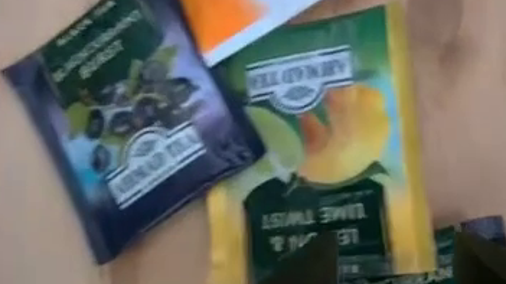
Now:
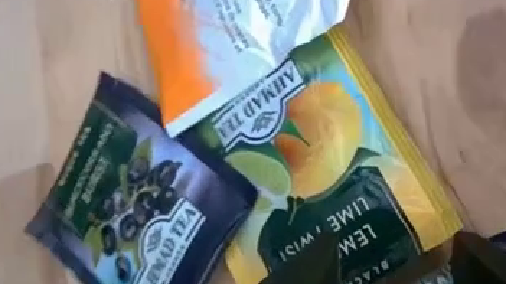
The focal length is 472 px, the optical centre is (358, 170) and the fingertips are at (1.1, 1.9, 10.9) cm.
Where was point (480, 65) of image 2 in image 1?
[424, 6]
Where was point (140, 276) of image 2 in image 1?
[117, 174]
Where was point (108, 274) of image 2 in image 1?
[81, 156]
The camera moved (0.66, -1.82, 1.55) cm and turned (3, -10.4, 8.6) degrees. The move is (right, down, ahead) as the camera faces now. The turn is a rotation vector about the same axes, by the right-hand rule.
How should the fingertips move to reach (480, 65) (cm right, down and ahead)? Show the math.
Same point in image 1: (424, 6)
Lens distortion: small
Corrected for the turn = (424, 6) rotated by (-3, 10.4, -8.6) degrees = (488, 13)
Shift in y = 13 - 65 = -52 px
Pixels from centre = 13 - 170 = -157 px
Depth = (focal length * move down - pixels from centre * move ahead) / shift = (472 * (-1.82) - (-157) * 1.55) / (-52) = (-859.04 - (-243.35)) / (-52) = -615.69 / (-52) = 11.8 cm
Right of the camera = (x - centre x) * depth / focal length = (480 - 358) * 11.8 / 472 = 3.1 cm
Down from the camera = (y - centre y) * depth / focal length = (65 - 170) * 11.8 / 472 = -2.6 cm
From the fingertips = (right, down, depth) - fingertips = (3.1, -2.6, 11.8) - (1.1, 1.9, 10.9) = (2.0, -4.5, 0.9) cm
Between the fingers? no
